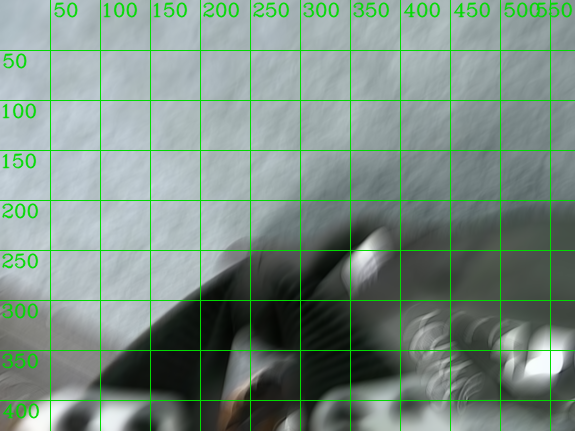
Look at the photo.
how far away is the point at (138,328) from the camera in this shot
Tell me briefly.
Approximately 26.7 cm.
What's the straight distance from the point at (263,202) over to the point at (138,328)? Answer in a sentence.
That's roughly 12.1 cm.
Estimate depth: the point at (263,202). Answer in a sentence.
I'd estimate 23.2 cm.
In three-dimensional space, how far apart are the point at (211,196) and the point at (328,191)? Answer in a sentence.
It comes to 6.6 cm.
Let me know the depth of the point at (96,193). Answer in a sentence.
Its depth is about 23.4 cm.
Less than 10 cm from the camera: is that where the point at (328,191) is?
nope
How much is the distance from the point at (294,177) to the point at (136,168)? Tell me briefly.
approx 8.9 cm
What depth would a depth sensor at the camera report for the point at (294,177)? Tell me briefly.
22.6 cm from the camera.
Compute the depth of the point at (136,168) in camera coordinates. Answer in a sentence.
It's roughly 22.8 cm from the lens.
